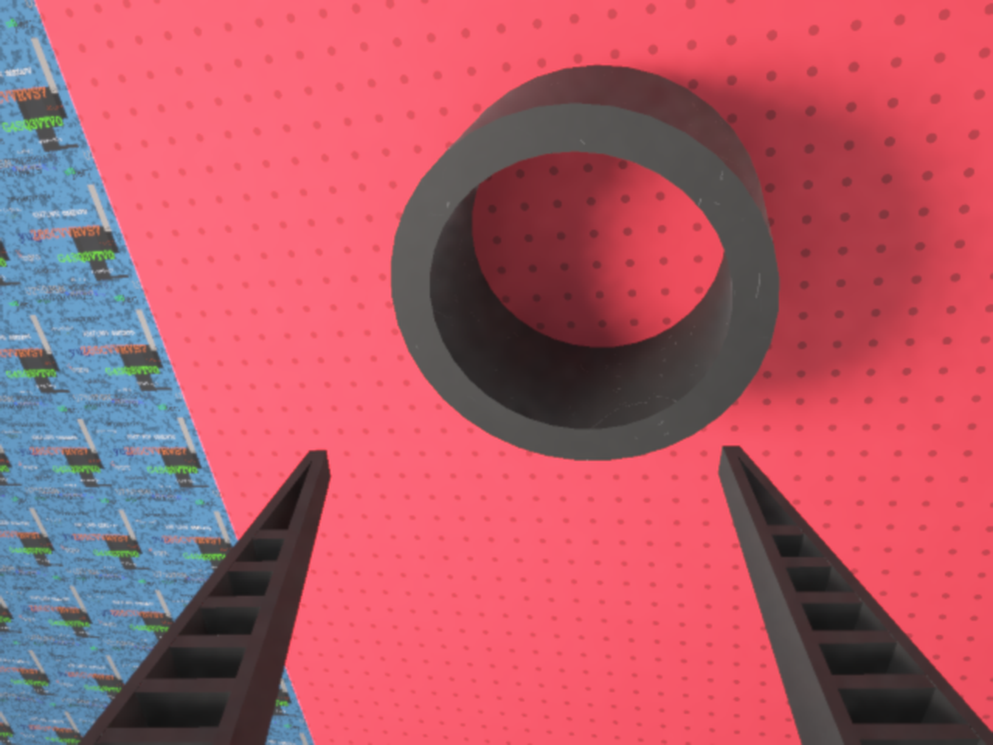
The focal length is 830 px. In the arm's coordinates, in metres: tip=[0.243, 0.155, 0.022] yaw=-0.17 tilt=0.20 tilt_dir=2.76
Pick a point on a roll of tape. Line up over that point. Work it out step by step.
Roll of tape: at (550, 373)
Spot straight below the gripper: (587, 247)
Offset right in the picture ≈ -0.008 m
Offset up in the picture ≈ -0.032 m
Picture right, in the arm's axes = (cos(yaw), sin(yaw)) = (cos(-0.17), sin(-0.17)) = (0.986, -0.169)
Picture up, in the arm's axes = (-sin(yaw), cos(yaw)) = (0.169, 0.986)
Move = offset right × picture right + offset up × picture up = -0.008 × (0.986, -0.169) + (-0.032) × (0.169, 0.986) = (-0.013, -0.030) m
Target = tip + move = (0.243, 0.155) + (-0.013, -0.030) = (0.230, 0.125) m
Distance to move = √((-0.013)² + (-0.030)²) = 0.033 m
Lined up already (within 0.02 m)? 0.033 ≥ 0.02, so no
